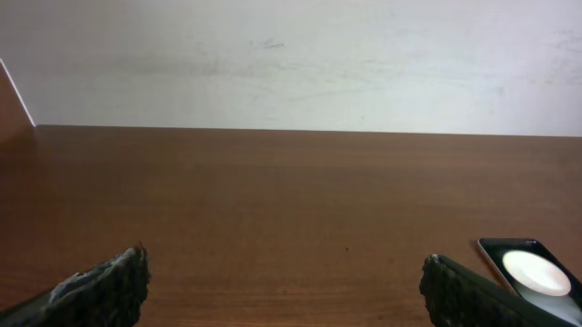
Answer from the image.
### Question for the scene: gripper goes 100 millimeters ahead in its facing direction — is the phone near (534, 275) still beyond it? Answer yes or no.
Yes.

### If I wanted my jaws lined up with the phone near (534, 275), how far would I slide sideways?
Should be 25.1 centimeters to the right.

